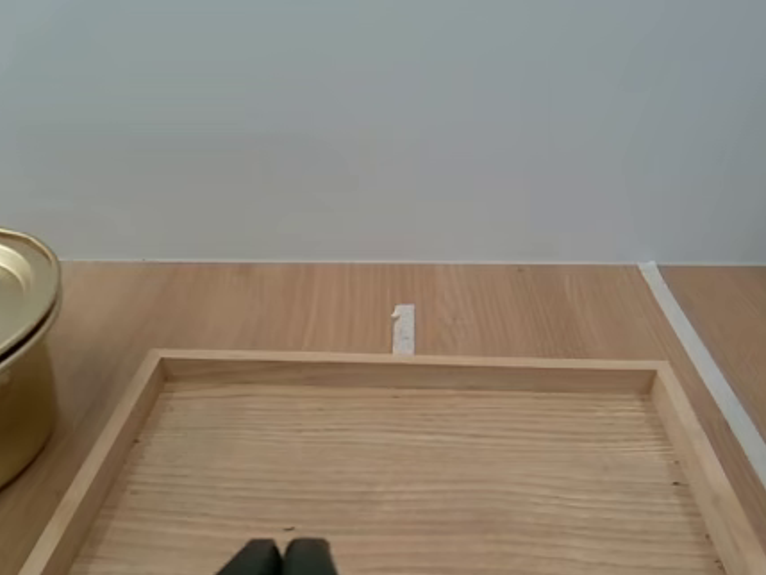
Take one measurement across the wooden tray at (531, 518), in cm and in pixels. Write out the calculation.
Physical size ≈ 25.8 cm
Edges: (65, 497), (751, 531)
Apparent size = √((751 − 65)² + (531 − 497)²) = 687 px
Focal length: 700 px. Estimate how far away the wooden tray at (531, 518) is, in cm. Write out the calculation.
Distance = focal length × physical size / apparent size = 700 × 25.8 / 687 = 26.3 cm
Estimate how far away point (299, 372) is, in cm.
34.8
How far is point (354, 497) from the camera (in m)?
0.289
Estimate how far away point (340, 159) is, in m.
0.442
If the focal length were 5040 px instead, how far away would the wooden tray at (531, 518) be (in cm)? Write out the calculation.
Distance = focal length × physical size / apparent size = 5040 × 25.8 / 687 = 189.3 cm
